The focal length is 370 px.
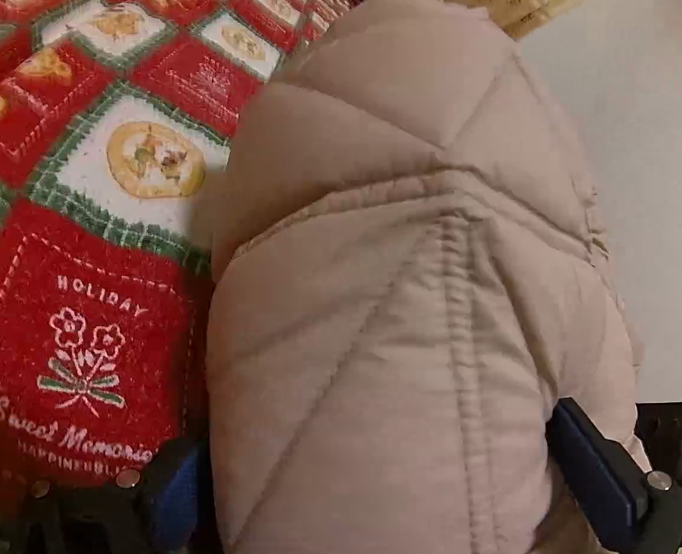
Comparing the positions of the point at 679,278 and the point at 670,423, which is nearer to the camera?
the point at 670,423

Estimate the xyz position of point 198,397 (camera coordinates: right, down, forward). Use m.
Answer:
(-0.048, 0.038, 0.109)

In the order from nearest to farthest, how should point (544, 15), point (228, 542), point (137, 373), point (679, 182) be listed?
1. point (228, 542)
2. point (137, 373)
3. point (679, 182)
4. point (544, 15)

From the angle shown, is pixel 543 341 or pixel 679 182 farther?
pixel 679 182

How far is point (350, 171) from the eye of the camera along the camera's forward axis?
0.089 meters

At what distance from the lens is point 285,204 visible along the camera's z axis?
0.098 metres

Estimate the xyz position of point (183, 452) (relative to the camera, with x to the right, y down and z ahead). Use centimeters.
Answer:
(-4.2, 4.4, 8.1)

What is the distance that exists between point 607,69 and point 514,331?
7.149 feet

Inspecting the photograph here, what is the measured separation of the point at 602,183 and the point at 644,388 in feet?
2.905

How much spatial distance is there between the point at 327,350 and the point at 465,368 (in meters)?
0.030

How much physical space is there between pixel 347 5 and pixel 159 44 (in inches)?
37.31

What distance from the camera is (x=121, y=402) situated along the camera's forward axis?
0.286 feet

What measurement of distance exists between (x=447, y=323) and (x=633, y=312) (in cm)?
140.4

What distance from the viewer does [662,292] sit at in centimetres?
94.9

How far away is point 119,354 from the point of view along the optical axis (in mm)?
94

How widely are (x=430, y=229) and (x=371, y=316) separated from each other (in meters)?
0.023

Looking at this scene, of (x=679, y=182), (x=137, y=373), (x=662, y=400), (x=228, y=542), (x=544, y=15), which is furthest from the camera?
(x=544, y=15)

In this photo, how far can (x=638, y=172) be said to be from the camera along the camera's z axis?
113.0 cm

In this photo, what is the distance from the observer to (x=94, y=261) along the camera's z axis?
0.098 meters

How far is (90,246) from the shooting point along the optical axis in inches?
3.89

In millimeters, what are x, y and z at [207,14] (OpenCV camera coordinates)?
(-124, -225, 241)

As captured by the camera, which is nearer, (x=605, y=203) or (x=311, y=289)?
(x=311, y=289)

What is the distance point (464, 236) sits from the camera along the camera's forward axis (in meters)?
0.076
